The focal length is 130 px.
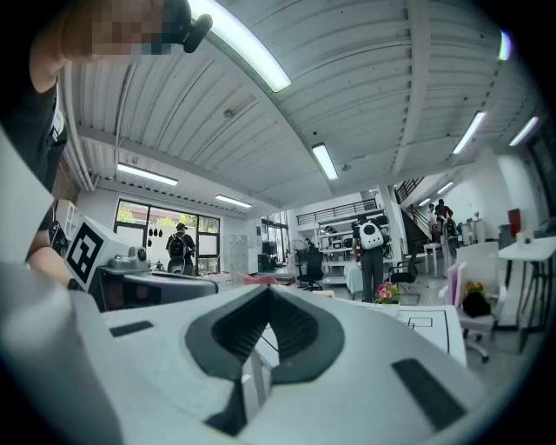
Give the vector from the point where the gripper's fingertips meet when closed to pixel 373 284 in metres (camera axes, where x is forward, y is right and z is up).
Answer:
(1.625, 1.638, -0.962)

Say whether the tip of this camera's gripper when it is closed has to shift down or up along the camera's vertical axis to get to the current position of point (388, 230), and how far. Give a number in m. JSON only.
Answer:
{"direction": "down", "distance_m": 0.156}

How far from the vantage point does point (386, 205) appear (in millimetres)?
2877

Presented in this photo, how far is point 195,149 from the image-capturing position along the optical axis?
194.2 cm

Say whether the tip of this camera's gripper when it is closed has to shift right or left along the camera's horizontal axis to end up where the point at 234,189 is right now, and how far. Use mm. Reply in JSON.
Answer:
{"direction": "left", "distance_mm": 958}

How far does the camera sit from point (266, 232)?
16.855 feet

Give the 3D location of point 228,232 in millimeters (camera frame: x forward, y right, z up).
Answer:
(4794, -1696, -375)

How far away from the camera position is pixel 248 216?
5.113 m

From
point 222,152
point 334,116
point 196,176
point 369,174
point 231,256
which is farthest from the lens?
point 231,256

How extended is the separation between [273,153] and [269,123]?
643 mm

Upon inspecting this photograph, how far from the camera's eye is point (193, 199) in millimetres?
3872

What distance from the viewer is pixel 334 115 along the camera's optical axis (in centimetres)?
149.6

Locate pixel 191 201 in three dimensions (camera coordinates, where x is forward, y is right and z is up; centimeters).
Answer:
(393.5, -270.2, 70.7)

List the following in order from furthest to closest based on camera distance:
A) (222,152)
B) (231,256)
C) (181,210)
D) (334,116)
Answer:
(231,256) → (181,210) → (222,152) → (334,116)

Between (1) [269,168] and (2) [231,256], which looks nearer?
(1) [269,168]

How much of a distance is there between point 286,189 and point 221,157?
2022 mm

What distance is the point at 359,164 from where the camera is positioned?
2.646 metres

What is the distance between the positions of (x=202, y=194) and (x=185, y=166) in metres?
1.514

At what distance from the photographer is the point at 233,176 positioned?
289.5 cm

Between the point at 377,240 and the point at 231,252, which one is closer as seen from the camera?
the point at 377,240

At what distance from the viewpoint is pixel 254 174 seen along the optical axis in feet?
9.528

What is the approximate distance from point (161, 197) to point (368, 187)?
19.908 ft

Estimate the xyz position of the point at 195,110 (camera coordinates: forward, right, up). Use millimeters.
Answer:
(1268, -1014, 1468)

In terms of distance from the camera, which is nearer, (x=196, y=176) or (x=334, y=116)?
(x=334, y=116)

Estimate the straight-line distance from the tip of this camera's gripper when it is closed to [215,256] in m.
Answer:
5.187

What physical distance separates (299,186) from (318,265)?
215.0 centimetres

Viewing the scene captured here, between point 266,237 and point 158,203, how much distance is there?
3884 mm
